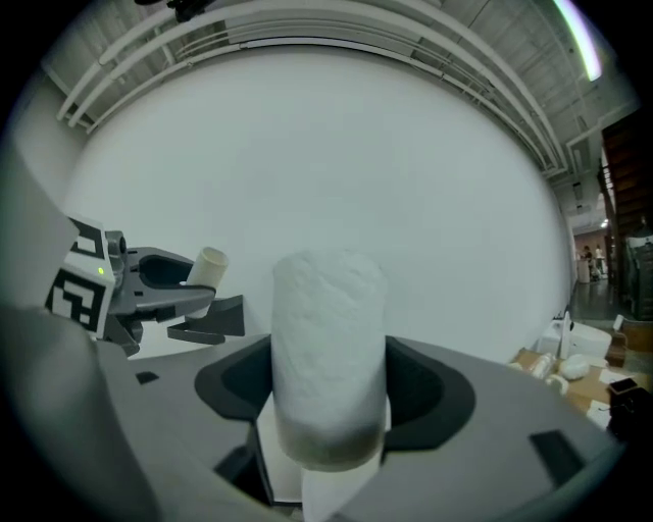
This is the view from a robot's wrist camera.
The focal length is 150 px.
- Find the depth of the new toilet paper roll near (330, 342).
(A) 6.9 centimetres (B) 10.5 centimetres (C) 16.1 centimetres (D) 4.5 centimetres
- (A)
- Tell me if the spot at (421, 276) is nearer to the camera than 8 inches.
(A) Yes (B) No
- (B)
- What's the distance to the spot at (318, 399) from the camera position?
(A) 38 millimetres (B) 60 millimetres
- (B)
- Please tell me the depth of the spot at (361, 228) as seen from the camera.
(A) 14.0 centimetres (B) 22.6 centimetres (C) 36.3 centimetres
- (C)
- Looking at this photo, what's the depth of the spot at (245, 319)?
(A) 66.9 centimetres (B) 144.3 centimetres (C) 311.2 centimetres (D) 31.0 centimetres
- (D)
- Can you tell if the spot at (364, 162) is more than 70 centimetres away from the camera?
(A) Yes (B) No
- (B)
